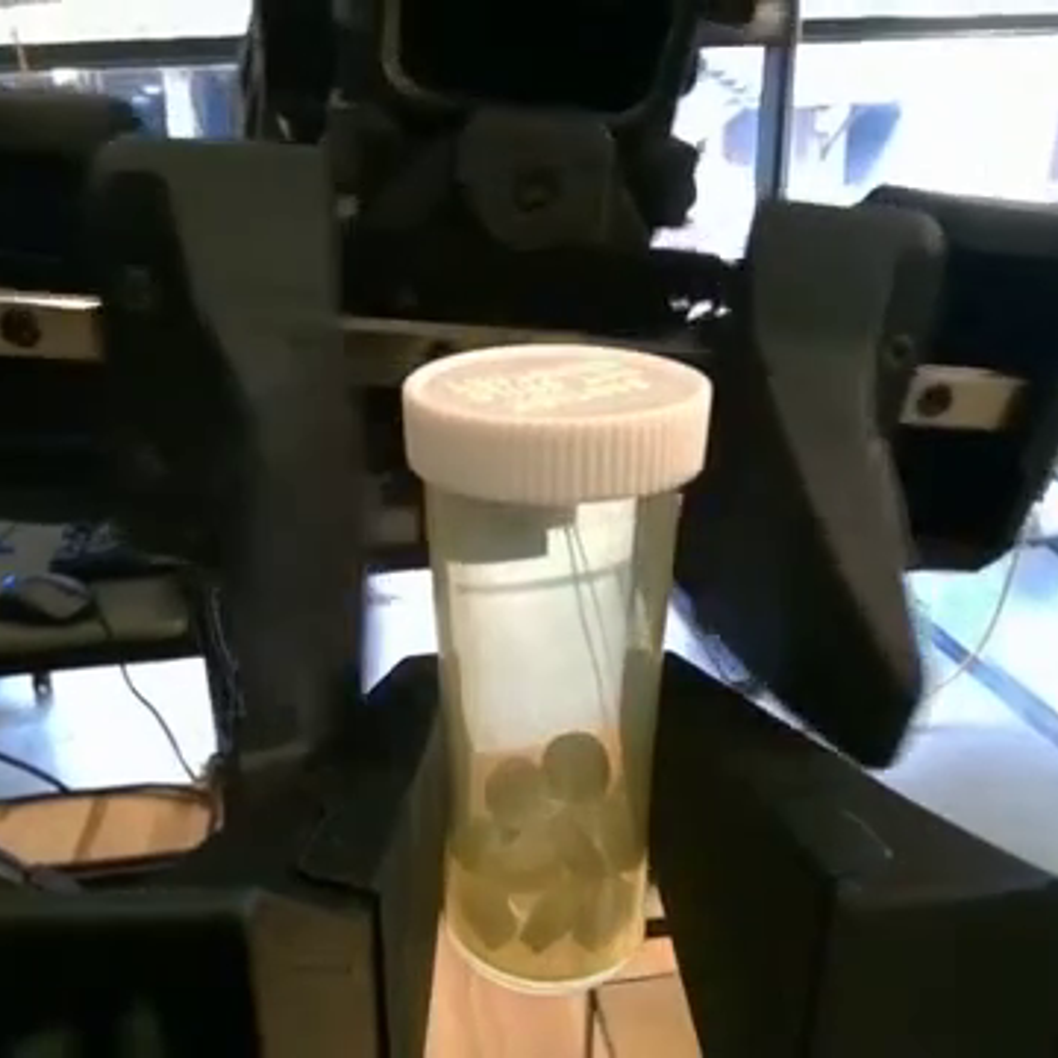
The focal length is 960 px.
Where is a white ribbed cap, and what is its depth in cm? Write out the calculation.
Pixel: (545, 424)
Edges: (407, 424), (706, 424)
Size in the image = 706 - 407 = 299 px
True size ~ 2.6 cm
Distance = focal length * true size / size in the image = 960 * 2.6 / 299 = 8.3 cm
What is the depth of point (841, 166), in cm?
343.0
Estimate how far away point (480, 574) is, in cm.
8.6
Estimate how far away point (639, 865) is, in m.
0.098
